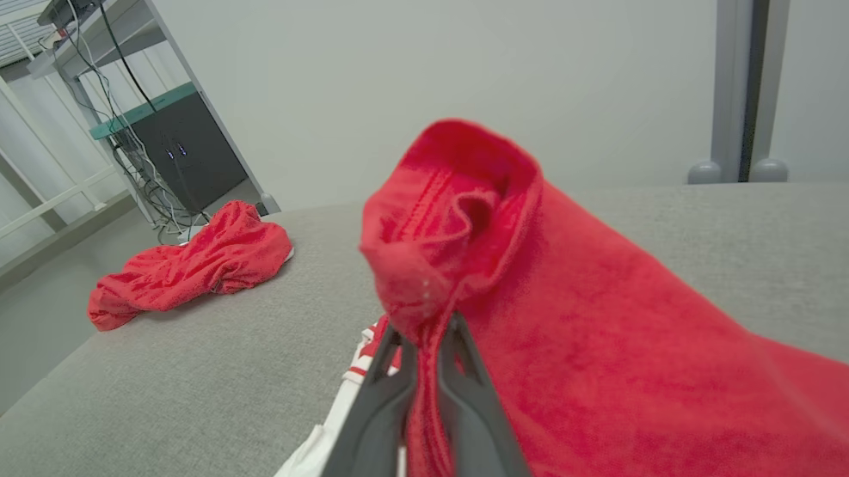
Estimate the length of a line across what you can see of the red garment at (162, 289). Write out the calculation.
Physical size ≈ 23.0 cm
Edge pixels: (96, 327), (277, 224)
Apparent size = √((277 − 96)² + (327 − 224)²) = 208 px
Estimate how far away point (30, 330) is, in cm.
178.1
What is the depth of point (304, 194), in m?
1.01
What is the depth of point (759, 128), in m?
0.48
